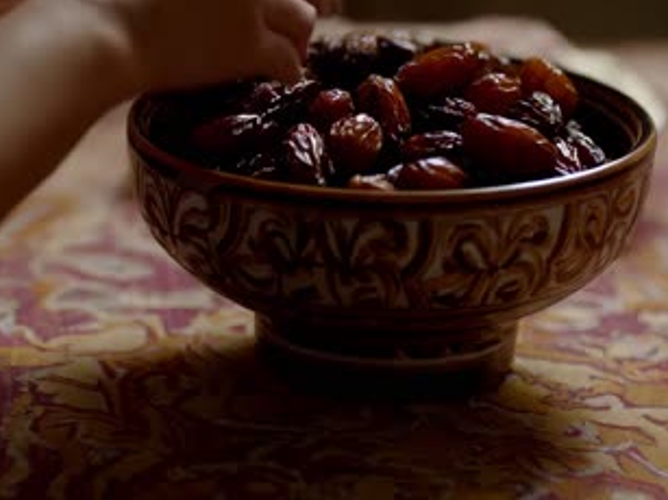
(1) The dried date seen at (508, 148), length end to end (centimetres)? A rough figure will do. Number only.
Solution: 4
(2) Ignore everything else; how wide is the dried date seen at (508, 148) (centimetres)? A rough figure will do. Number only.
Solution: 2
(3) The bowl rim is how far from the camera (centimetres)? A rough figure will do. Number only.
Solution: 79
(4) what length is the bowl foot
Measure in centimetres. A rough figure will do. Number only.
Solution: 10
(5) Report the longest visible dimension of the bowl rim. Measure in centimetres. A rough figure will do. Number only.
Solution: 21
